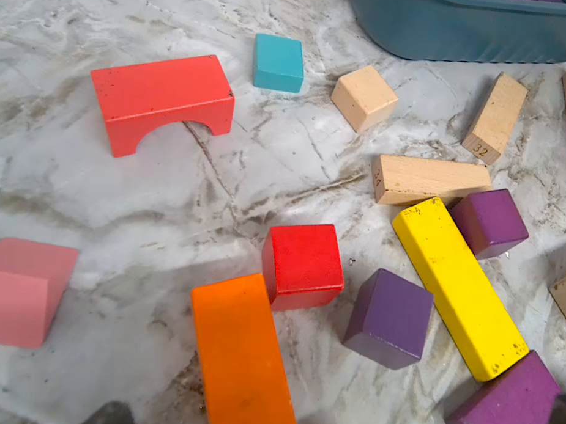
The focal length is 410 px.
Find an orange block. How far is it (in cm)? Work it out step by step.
Location: (245, 382)
Edge pixels: (202, 376), (281, 359)
Apparent size = √((281 − 202)² + (376 − 359)²) = 81 px
Actual size ≈ 2.8 cm
Distance from the camera = focal length × actual size ÷ apparent size = 410 × 2.8 ÷ 81 = 14.2 cm
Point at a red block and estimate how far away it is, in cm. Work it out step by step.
Location: (151, 94)
Edge pixels: (102, 114), (229, 87)
Apparent size = √((229 − 102)² + (114 − 87)²) = 130 px
Actual size ≈ 5.6 cm
Distance from the camera = focal length × actual size ÷ apparent size = 410 × 5.6 ÷ 130 = 17.7 cm
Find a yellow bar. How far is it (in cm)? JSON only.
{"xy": [478, 321], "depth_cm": 20.7}
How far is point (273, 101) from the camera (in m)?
0.245
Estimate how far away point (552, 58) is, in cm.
34.7
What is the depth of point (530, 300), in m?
0.240
